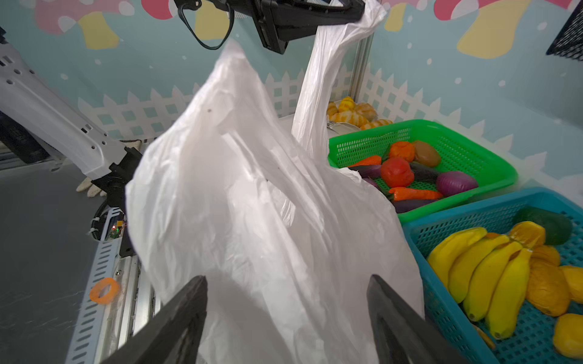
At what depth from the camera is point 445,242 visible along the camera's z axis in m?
0.35

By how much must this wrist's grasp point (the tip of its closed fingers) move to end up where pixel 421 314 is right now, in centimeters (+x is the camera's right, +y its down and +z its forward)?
(13.5, 8.1, 10.8)

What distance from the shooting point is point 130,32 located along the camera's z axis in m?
0.51

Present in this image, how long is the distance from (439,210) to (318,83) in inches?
12.62

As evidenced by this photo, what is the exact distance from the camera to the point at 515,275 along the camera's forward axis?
344 millimetres

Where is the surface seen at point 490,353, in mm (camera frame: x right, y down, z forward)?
(231, 190, 231)

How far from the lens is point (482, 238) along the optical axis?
387mm

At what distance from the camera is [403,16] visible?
60.7cm

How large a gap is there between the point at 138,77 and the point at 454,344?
853 mm

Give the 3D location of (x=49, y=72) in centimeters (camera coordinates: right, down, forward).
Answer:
(-58.6, -23.4, 50.2)

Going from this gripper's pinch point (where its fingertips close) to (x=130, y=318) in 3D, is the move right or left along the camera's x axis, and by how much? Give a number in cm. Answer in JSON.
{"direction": "left", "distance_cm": 26.0}

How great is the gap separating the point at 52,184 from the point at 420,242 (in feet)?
2.89

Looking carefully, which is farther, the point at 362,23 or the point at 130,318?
the point at 130,318

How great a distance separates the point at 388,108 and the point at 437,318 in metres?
0.61

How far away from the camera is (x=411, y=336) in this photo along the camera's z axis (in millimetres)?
62

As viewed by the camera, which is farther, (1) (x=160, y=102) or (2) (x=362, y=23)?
(1) (x=160, y=102)

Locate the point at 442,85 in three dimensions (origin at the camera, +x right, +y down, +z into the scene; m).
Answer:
(0.420, -0.224, 0.547)

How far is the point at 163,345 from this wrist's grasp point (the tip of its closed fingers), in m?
0.05

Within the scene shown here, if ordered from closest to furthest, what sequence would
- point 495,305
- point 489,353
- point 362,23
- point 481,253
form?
point 362,23 → point 489,353 → point 495,305 → point 481,253

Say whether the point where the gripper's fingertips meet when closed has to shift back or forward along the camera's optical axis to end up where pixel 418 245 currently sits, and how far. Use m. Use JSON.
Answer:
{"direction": "forward", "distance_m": 0.279}

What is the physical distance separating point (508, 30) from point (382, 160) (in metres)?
0.34

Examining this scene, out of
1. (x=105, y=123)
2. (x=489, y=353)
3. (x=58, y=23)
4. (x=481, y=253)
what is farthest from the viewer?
(x=105, y=123)

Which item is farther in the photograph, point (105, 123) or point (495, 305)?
point (105, 123)

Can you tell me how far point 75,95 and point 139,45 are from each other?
216 millimetres

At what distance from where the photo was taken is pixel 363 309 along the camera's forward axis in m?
0.15

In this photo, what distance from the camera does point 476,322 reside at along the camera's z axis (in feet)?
1.01

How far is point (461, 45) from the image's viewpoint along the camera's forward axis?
0.49 meters
